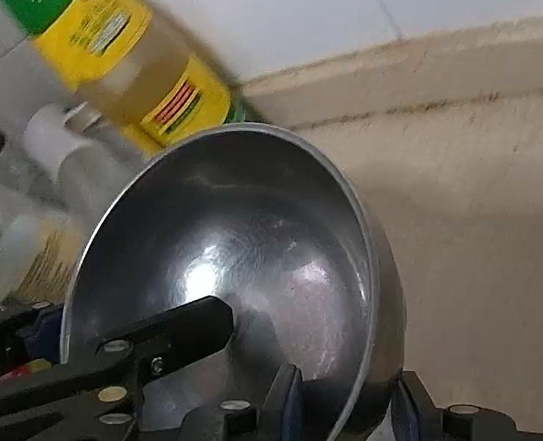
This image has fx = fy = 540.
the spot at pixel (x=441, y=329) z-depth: 0.251 m
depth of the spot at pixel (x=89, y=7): 0.277 m
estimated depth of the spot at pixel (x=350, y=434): 0.112 m
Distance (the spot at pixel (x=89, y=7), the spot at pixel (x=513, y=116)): 0.248 m
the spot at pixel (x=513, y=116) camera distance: 0.292 m
